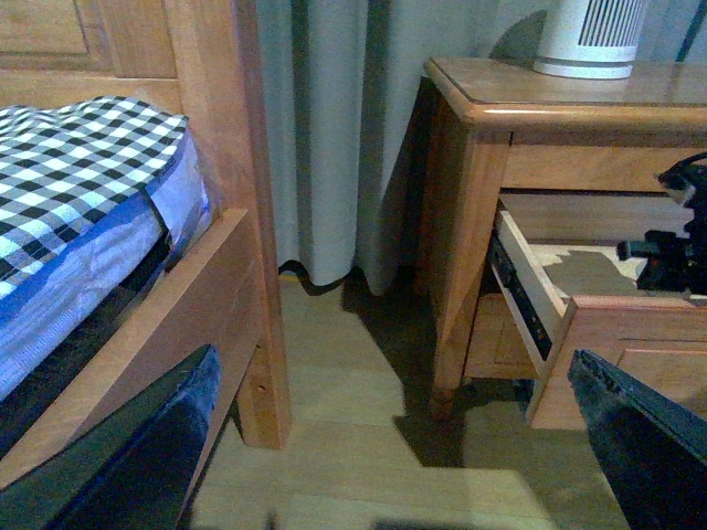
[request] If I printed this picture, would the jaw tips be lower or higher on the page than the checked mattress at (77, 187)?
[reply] Lower.
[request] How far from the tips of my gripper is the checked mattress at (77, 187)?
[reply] 25.1 cm.
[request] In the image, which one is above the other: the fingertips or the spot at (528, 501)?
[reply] The fingertips.
